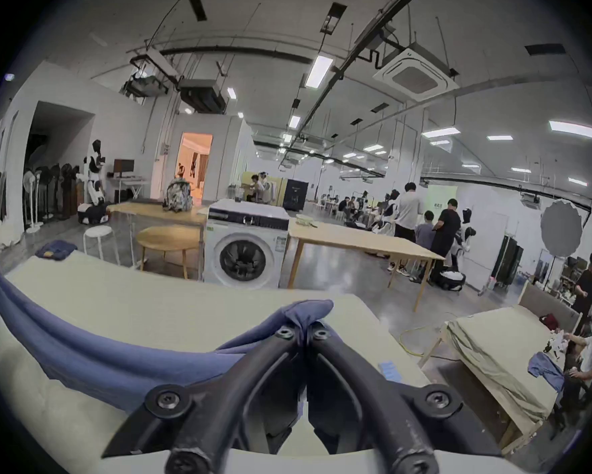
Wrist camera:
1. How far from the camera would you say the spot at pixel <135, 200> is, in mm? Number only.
1414
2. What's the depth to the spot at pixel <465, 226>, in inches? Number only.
100.0
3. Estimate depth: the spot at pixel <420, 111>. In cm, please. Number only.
494.6
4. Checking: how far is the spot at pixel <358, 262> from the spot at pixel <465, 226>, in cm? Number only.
220.5
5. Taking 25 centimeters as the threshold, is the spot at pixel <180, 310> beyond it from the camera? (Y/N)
Y
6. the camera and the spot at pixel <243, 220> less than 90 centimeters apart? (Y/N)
N
